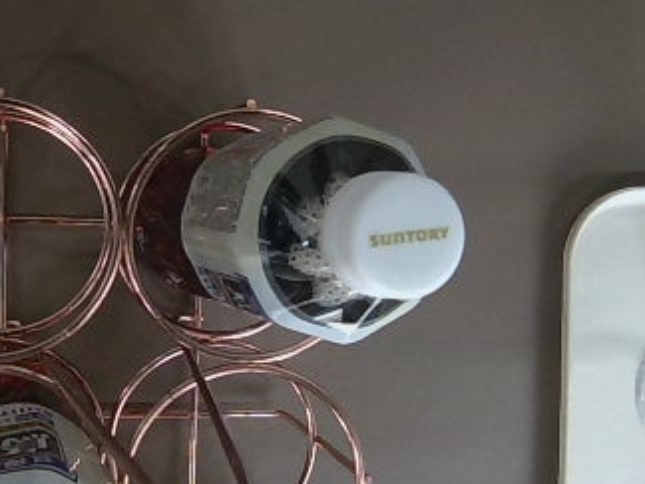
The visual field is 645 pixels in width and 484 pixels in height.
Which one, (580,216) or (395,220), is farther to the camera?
(580,216)

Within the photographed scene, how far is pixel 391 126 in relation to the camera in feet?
1.442

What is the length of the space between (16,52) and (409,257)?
24.4cm

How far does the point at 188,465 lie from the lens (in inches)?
16.86

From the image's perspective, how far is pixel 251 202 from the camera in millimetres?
249

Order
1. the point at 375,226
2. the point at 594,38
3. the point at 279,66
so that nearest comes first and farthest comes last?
1. the point at 375,226
2. the point at 279,66
3. the point at 594,38

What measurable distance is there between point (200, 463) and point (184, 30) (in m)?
0.199

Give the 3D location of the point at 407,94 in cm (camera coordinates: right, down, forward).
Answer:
(3.8, -6.8, 44.0)

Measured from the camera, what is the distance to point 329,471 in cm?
45.0

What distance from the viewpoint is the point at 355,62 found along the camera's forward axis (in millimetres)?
431

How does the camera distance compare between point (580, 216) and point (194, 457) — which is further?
point (580, 216)

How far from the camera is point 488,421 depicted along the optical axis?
0.469 metres

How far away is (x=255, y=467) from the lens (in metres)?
0.439

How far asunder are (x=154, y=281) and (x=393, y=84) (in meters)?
0.143

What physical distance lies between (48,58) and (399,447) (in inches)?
9.70

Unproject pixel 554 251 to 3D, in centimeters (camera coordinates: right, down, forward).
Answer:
(11.2, 0.5, 46.8)

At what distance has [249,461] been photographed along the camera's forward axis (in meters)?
0.438

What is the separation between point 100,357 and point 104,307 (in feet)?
0.077

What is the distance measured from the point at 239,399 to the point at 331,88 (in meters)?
0.150

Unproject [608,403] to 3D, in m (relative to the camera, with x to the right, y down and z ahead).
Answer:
(0.143, 0.082, 0.484)

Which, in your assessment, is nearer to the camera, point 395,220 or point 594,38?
point 395,220

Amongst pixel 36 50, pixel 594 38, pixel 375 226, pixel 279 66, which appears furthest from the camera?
pixel 594 38

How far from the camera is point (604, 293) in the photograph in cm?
47.6
